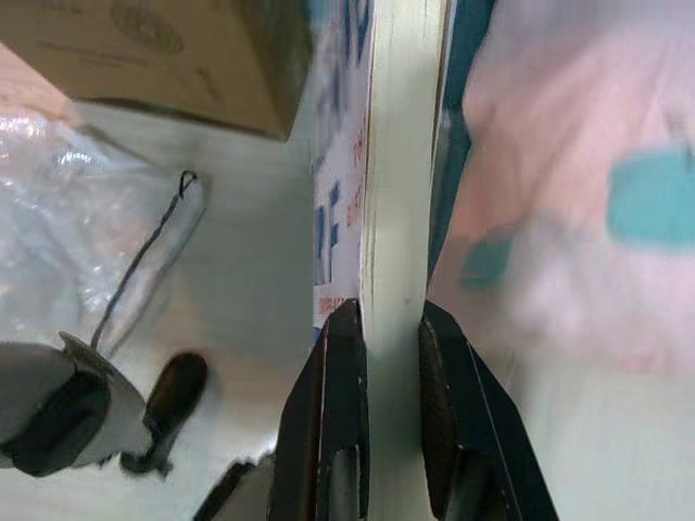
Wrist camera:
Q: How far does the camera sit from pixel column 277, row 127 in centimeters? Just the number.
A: 74.1
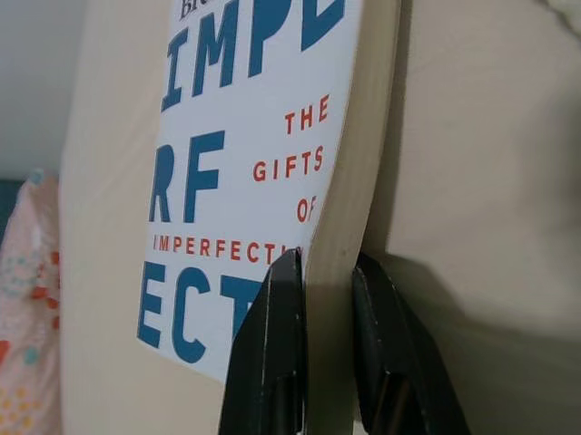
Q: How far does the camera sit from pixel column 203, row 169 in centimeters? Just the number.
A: 15.5
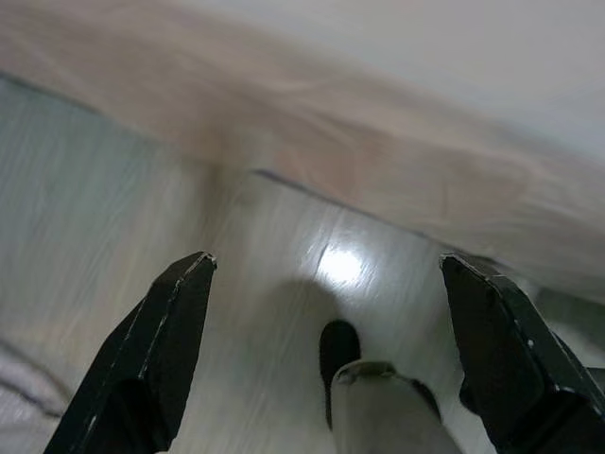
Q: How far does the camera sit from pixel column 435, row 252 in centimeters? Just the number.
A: 66.5
